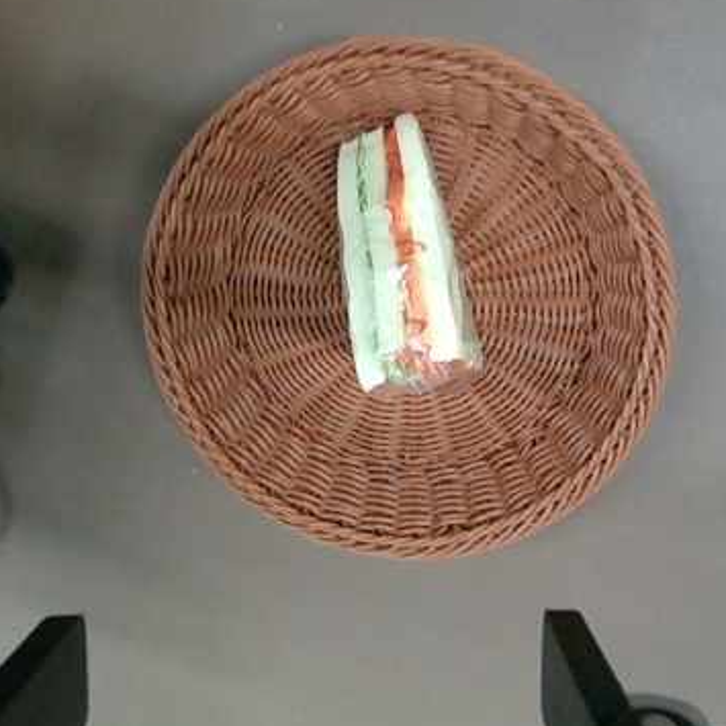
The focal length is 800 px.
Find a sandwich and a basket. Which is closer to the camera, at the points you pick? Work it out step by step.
Sandwich: at (405, 252), depth ≈ 37.9 cm
Basket: at (585, 420), depth ≈ 45.6 cm
Comparison: 37.9 < 45.6
Answer: sandwich
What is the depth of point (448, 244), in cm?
39.9
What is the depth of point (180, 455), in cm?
52.7
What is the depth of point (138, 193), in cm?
48.5
